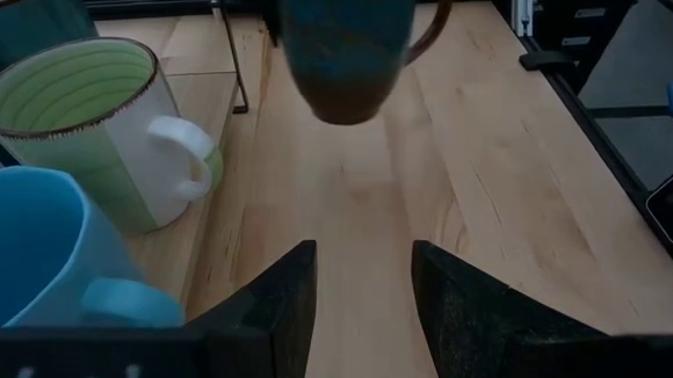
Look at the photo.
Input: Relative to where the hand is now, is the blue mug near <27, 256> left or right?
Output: Left
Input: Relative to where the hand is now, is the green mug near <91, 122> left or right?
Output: Left
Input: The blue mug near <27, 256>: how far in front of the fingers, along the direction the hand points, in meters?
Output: Around 0.070 m
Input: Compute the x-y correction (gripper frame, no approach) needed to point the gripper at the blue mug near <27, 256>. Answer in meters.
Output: Left: 0.168 m / down: 0.038 m
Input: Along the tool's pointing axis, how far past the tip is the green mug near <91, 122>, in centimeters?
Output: Around 7.9 cm
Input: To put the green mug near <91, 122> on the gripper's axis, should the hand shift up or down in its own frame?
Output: Up
